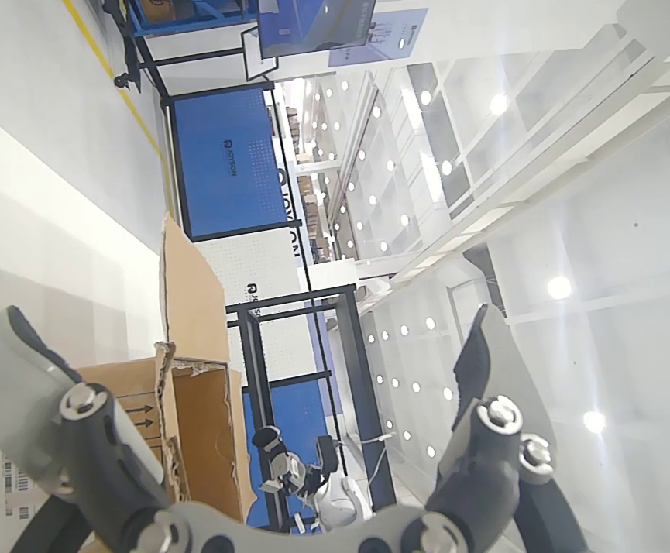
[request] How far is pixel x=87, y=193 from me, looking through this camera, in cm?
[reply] 178.4 cm
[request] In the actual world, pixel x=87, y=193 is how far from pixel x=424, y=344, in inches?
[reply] 216.3 in
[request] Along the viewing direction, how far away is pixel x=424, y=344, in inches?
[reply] 247.1 in
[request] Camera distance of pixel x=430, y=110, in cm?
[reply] 552.8 cm
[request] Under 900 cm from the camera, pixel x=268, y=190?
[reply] yes
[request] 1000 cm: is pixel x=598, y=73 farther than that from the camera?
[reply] no
